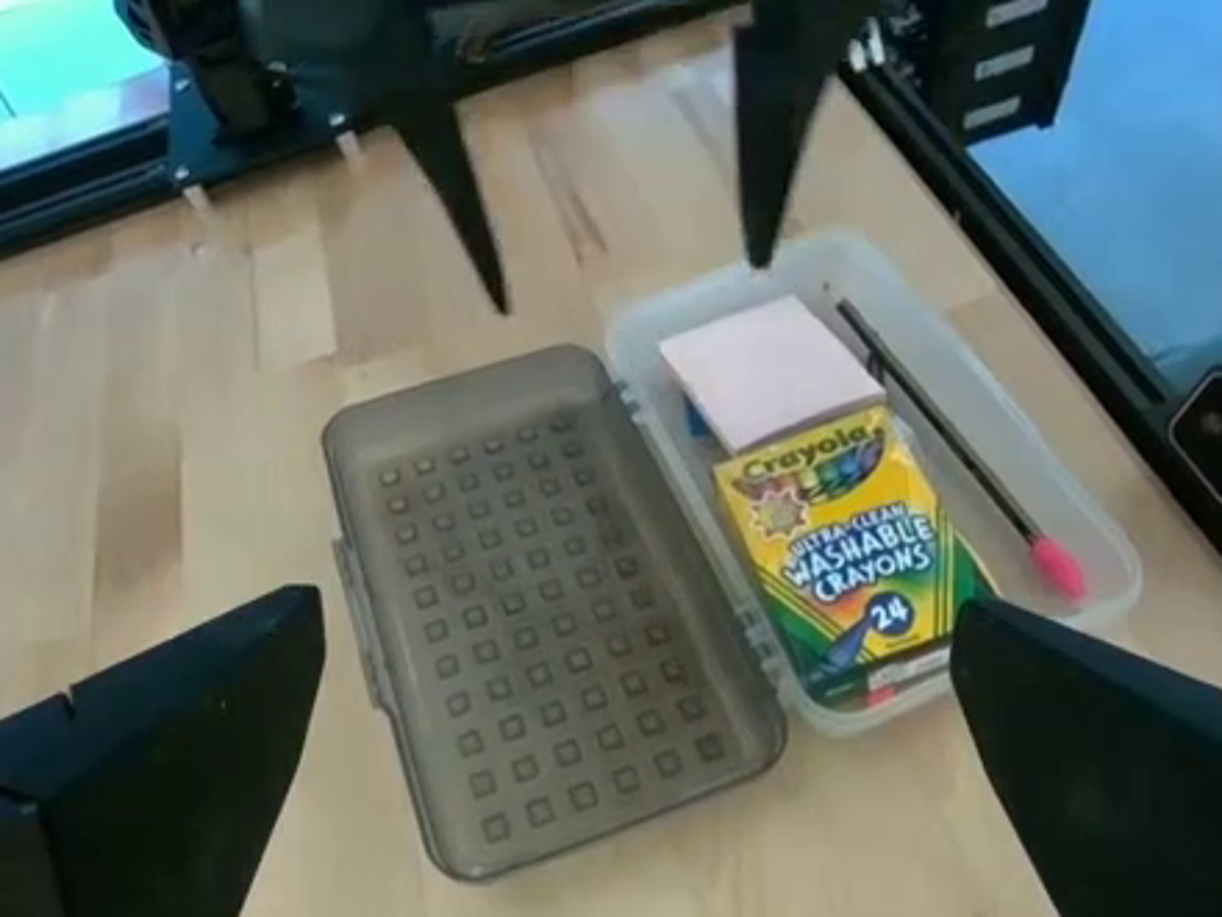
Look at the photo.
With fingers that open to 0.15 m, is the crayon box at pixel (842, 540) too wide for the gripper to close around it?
no

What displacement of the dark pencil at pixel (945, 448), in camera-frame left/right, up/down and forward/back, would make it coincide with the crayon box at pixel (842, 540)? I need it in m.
left: 0.067 m; down: 0.036 m; back: 0.069 m

